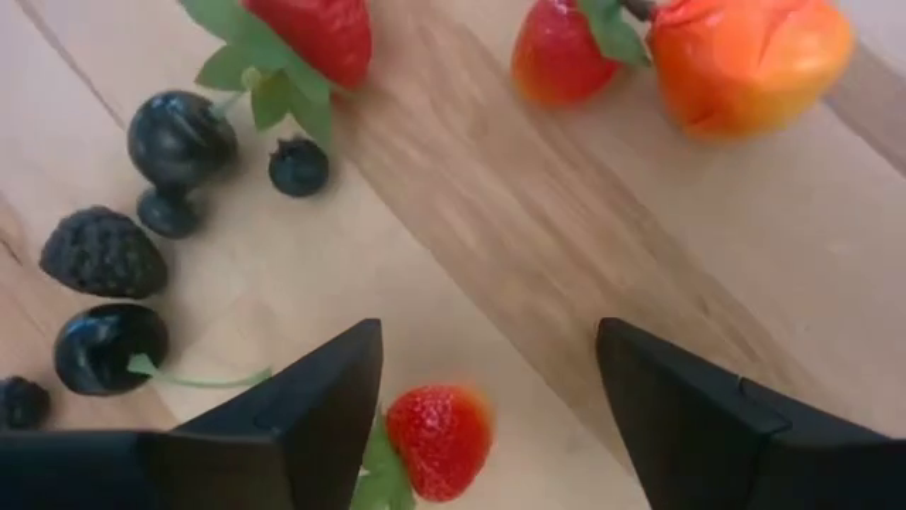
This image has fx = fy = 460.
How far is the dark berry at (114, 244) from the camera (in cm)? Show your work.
True span: about 2.2 cm
Endpoints: (90, 294), (128, 218)
Span in pixels = sqrt((128 - 90)^2 + (294 - 218)^2) = 85 px
Distance = focal length * true span / span in pixels = 460 * 2.2 / 85 = 11.9 cm
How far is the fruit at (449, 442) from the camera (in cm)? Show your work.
True span: about 2.5 cm
Endpoints: (422, 387), (469, 483)
Span in pixels = sqrt((469 - 422)^2 + (483 - 387)^2) = 107 px
Distance = focal length * true span / span in pixels = 460 * 2.5 / 107 = 10.7 cm
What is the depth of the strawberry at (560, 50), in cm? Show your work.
True span: about 2.1 cm
Endpoints: (515, 81), (591, 29)
Span in pixels = sqrt((591 - 515)^2 + (81 - 29)^2) = 92 px
Distance = focal length * true span / span in pixels = 460 * 2.1 / 92 = 10.5 cm
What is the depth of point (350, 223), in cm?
12.1
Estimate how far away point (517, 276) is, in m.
0.113
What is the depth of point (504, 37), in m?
0.113
